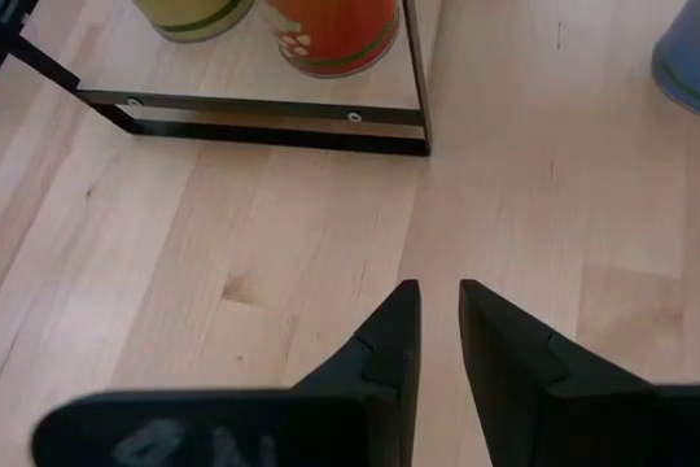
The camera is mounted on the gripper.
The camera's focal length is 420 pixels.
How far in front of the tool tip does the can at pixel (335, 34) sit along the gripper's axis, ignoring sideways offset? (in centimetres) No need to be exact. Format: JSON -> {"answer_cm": 11}
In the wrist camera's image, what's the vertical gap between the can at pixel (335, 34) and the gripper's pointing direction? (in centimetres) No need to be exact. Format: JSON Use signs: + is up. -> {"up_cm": 7}
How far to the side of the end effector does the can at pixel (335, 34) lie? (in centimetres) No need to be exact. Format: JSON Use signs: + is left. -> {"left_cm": 4}
